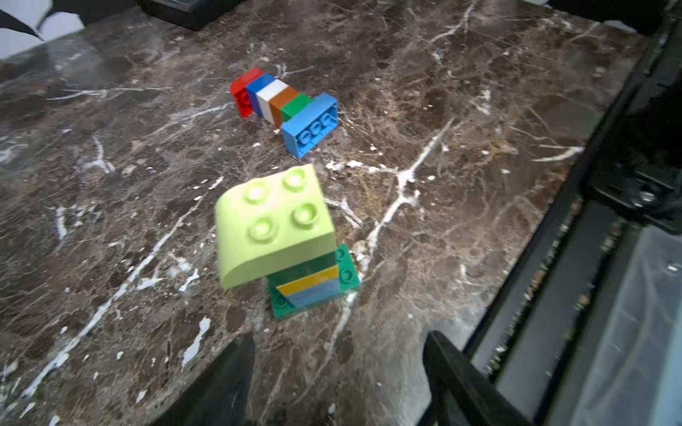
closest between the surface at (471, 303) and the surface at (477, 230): The surface at (471, 303)
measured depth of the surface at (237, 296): 18.9 cm
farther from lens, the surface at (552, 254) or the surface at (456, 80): The surface at (456, 80)
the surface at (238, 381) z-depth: 8.2 cm
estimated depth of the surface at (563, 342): 16.5 cm
